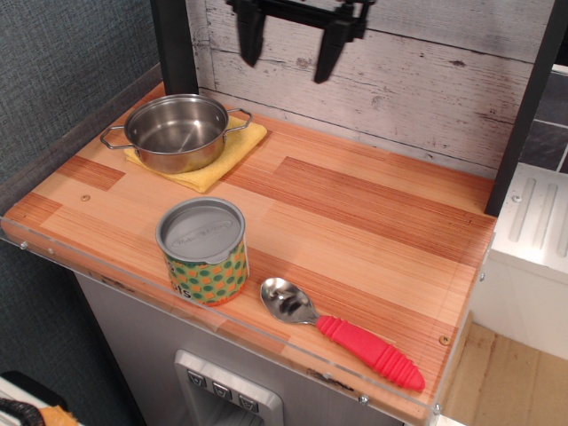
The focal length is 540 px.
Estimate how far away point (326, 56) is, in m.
0.38
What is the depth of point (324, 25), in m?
0.38
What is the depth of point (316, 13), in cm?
37.4
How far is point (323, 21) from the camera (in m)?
0.38
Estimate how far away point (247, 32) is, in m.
0.38
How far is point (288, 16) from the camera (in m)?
0.38
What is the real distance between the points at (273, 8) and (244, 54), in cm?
4.0
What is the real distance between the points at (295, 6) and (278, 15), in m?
0.01
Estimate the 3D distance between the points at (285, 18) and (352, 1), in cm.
5.0
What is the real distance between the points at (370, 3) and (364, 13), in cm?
1.0
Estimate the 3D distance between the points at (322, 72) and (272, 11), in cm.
5.5
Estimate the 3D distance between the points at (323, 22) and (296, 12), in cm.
2.0
